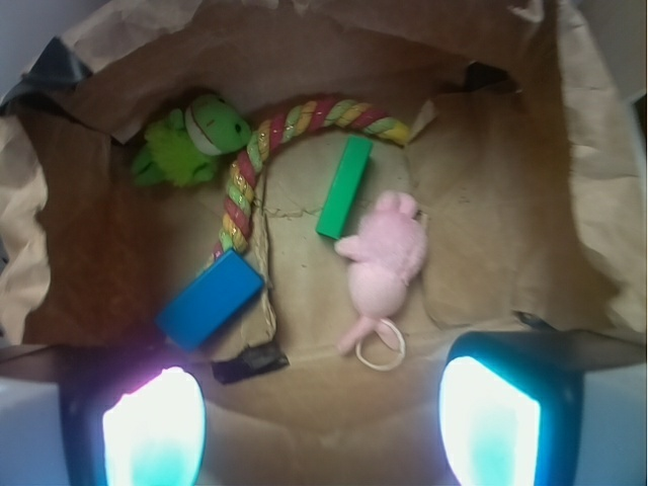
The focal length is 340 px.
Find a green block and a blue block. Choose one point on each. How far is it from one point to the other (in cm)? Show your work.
Green block: pixel (344, 186), depth ≈ 19.7 cm
Blue block: pixel (210, 299), depth ≈ 19.8 cm
Gap in the image plane ≈ 10.4 cm
Depth gap = 19.8 - 19.7 = 0.1 cm
Distance = √(gap in the image plane² + depth gap²) = √(10.4² + 0.1²) = 10.4 cm
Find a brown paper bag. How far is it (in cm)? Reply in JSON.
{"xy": [505, 192], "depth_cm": 21.1}
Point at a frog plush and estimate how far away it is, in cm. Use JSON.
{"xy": [193, 137], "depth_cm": 19.8}
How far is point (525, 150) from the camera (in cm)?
19.5
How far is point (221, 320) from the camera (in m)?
0.200
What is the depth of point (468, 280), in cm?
21.3
